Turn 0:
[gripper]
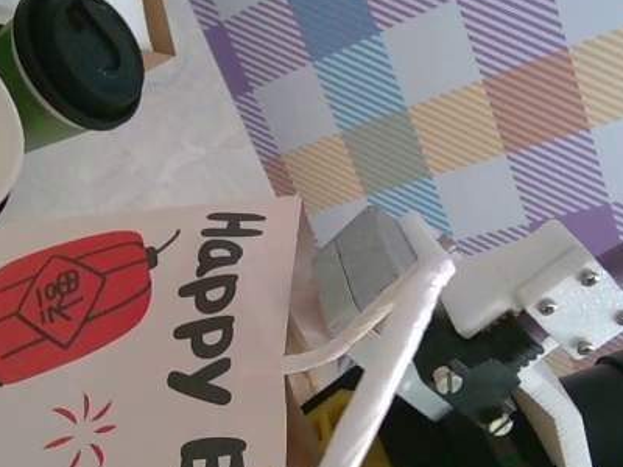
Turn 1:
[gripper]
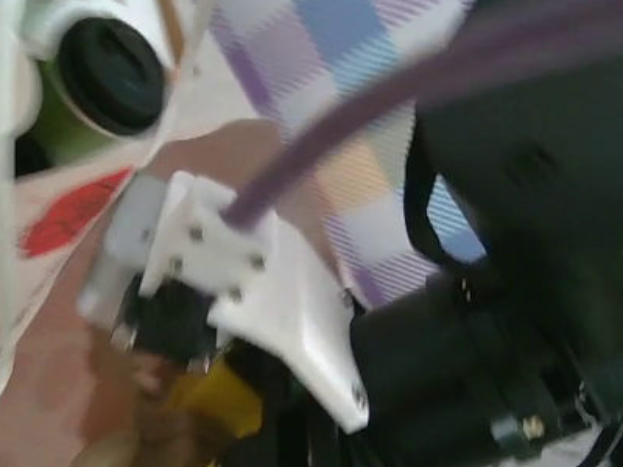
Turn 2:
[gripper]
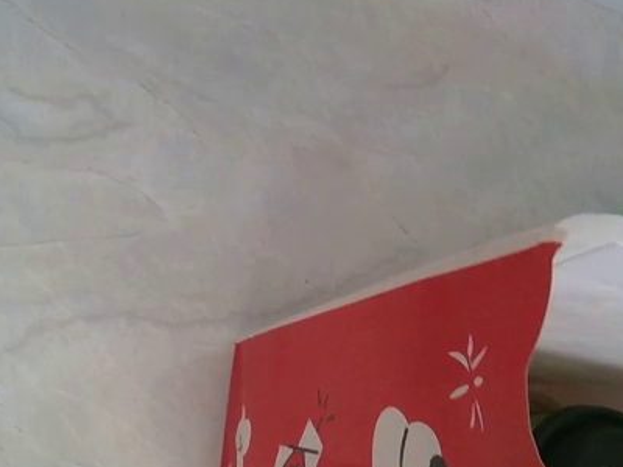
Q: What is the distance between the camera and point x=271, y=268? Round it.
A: 38 cm
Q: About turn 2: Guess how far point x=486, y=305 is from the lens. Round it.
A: 13 cm
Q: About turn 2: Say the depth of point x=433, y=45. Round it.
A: 47 cm
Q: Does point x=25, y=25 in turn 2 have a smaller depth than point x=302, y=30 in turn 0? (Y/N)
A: Y
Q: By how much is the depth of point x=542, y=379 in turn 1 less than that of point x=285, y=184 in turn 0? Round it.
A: 67 cm
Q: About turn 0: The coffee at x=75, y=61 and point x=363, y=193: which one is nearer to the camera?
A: the coffee at x=75, y=61
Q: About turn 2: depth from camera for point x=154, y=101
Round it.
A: 38 cm
